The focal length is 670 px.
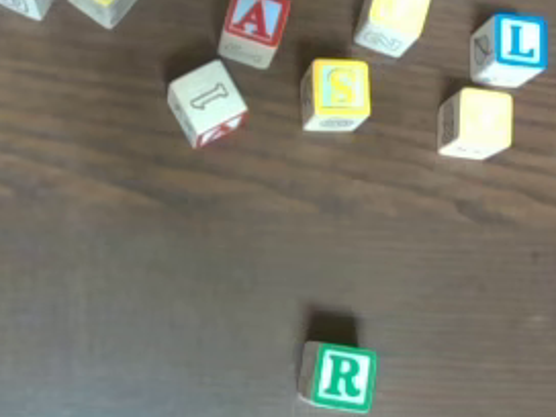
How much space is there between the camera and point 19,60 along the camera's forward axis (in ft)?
1.14

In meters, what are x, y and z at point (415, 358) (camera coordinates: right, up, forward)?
(0.075, -0.082, 0.362)

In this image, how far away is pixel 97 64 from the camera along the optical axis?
14.03 inches

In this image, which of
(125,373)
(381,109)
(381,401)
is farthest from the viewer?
(381,109)

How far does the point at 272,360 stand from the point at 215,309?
4.0cm

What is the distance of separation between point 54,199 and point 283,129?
128mm

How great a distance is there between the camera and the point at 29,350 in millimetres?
326

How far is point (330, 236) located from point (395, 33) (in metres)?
0.12

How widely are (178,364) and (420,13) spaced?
226mm

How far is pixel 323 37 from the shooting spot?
38.3 centimetres

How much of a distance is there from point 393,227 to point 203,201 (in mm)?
106

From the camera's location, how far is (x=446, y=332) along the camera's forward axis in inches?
14.49

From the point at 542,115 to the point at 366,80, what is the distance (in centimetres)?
12.3

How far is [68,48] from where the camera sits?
355mm

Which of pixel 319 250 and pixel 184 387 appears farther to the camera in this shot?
pixel 319 250

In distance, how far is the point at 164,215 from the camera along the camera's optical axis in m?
0.35

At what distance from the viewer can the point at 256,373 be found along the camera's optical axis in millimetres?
345

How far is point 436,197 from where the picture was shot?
0.38 m

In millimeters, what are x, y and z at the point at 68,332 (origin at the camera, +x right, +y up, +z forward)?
(-106, -62, 331)

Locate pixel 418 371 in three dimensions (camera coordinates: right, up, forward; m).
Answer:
(0.076, -0.088, 0.361)

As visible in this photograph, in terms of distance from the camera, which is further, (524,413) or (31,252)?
(524,413)

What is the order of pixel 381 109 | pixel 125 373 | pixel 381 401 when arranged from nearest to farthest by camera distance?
pixel 125 373
pixel 381 401
pixel 381 109

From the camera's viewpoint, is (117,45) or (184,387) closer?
(184,387)
